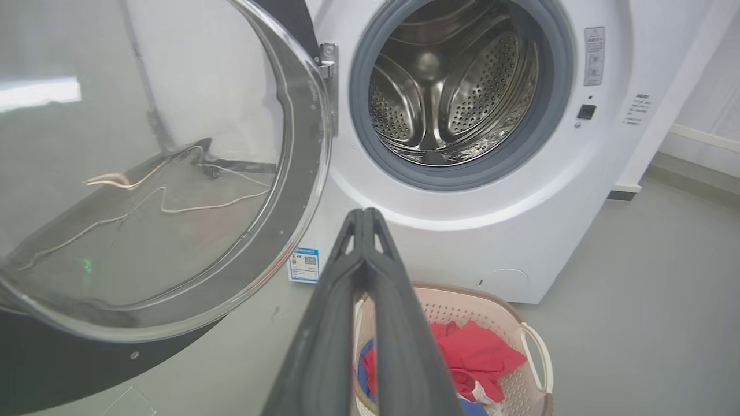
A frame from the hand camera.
Input: Compute the depth of the spot at pixel (491, 253) in camera coordinates. Measure in meters. Digits only.
Output: 0.589
Input: What distance separates the spot at pixel (432, 49) from the camera, in meters? Digits only.
Output: 0.734
Input: need distance the spot at pixel (658, 208) to the spot at pixel (432, 49)
Measure in meters. Digits only.
Output: 1.169
Input: The spot at pixel (491, 253) is how far from the spot at pixel (460, 357), in meters? Digits only.
Output: 0.217
Input: Give the depth of the spot at pixel (524, 369) relative to the camera. Measure in meters. Digits only.
Output: 0.450
